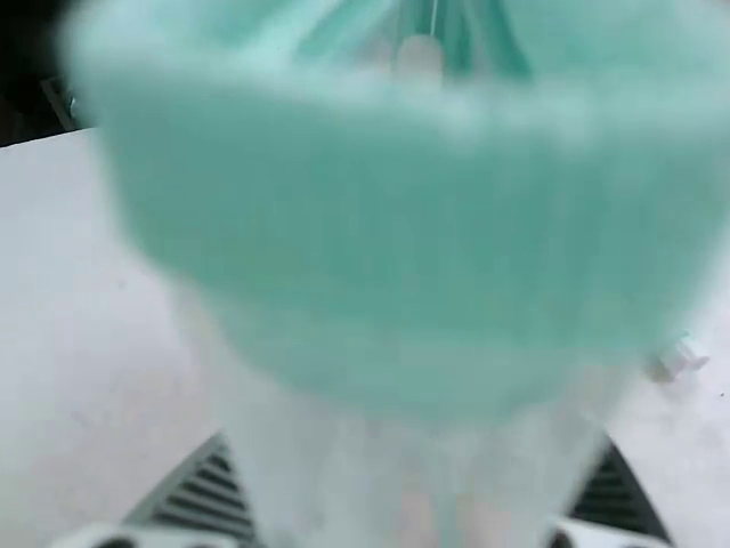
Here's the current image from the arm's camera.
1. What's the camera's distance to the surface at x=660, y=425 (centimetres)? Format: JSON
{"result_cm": 23.7}
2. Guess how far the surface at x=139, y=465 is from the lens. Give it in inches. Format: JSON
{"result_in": 9.4}
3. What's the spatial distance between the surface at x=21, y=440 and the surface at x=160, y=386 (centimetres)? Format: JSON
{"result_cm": 6.8}
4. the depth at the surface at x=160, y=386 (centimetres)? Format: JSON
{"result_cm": 26.5}
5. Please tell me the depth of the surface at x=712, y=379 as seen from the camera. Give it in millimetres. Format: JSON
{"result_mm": 250}
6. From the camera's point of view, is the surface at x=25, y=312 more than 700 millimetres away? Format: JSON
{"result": false}
